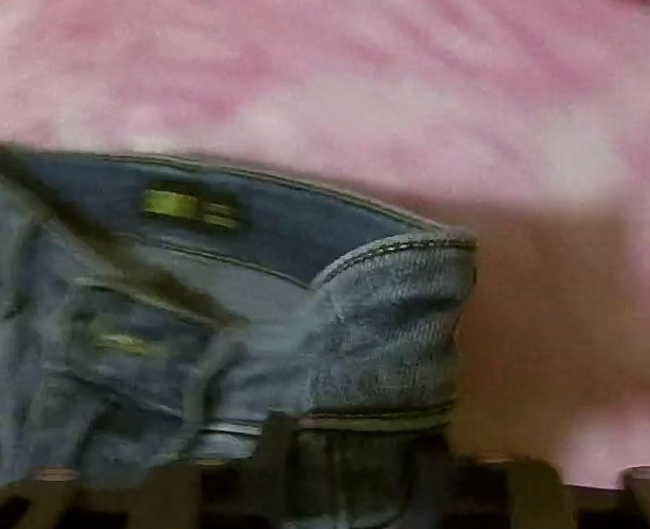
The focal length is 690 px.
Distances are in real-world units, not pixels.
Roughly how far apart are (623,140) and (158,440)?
167 millimetres

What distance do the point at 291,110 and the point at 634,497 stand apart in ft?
0.673

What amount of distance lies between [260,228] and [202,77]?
105 mm

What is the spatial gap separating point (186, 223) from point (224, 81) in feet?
0.271

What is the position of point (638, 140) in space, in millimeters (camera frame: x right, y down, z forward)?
(90, -36, 187)

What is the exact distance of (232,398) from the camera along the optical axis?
0.660ft

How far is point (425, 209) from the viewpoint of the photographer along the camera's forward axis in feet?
0.743

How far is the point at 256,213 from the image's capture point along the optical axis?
0.215 metres

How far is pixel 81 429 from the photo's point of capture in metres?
0.224

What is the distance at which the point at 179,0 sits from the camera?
30.3cm

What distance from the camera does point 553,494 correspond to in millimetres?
85

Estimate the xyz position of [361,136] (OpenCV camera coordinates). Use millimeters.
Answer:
(13, -44, 242)

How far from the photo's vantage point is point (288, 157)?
25.9 centimetres

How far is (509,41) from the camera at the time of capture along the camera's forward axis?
0.213 metres

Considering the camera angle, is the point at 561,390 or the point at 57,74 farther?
the point at 57,74

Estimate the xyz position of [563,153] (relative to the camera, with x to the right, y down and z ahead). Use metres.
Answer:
(0.071, -0.033, 0.201)

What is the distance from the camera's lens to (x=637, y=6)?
19.0cm

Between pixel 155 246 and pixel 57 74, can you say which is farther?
pixel 57 74

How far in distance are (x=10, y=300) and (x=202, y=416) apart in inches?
4.07

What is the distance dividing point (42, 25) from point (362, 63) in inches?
8.45
